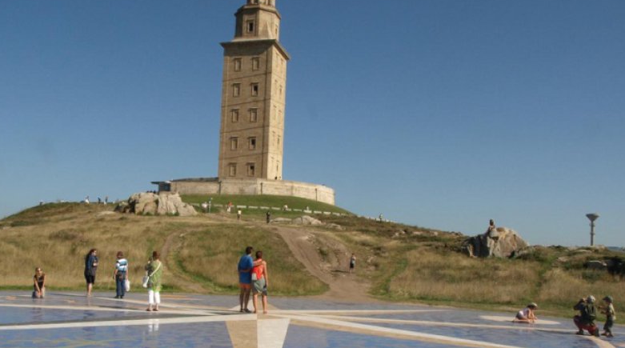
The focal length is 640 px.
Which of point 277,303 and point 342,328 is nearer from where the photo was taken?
point 342,328

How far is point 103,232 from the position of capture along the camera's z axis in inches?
1743

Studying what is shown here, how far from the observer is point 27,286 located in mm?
28319

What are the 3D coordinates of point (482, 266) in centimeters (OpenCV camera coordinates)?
(978, 532, 3785)

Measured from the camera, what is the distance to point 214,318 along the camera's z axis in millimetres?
17278

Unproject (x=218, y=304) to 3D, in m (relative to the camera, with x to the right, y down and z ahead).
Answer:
(-3.30, 4.60, 22.62)

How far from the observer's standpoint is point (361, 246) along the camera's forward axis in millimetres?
44766

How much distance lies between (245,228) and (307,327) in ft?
98.8

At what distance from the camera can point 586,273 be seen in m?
35.5

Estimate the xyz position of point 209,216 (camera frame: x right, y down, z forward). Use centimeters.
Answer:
(-928, 382, 5760)

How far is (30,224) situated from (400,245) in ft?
100

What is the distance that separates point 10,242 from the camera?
40.2 meters

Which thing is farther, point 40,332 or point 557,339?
point 557,339

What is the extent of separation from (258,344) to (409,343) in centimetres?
360

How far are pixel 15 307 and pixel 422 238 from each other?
114 feet

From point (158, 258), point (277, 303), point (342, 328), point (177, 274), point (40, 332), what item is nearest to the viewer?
point (40, 332)

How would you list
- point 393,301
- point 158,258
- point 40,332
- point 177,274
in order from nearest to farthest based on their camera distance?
point 40,332, point 158,258, point 393,301, point 177,274

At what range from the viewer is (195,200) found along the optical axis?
72.0 metres

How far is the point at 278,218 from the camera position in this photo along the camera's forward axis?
199ft

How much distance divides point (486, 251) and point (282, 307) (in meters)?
22.1

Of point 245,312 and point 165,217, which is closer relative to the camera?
point 245,312

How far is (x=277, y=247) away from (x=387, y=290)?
10.2 m

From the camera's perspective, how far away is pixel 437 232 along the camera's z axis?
186 feet
